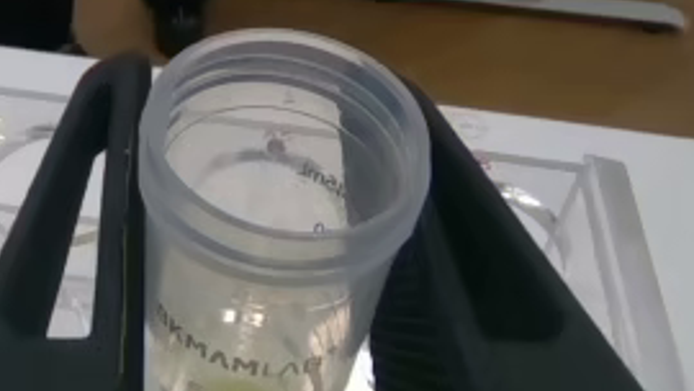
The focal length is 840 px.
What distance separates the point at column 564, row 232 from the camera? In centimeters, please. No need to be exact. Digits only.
16
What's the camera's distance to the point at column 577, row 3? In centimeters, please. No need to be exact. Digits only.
162
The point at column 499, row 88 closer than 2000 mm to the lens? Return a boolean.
true
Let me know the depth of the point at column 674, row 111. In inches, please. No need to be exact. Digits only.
59
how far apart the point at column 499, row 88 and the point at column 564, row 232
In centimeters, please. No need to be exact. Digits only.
134
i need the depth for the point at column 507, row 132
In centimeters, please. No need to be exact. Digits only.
28
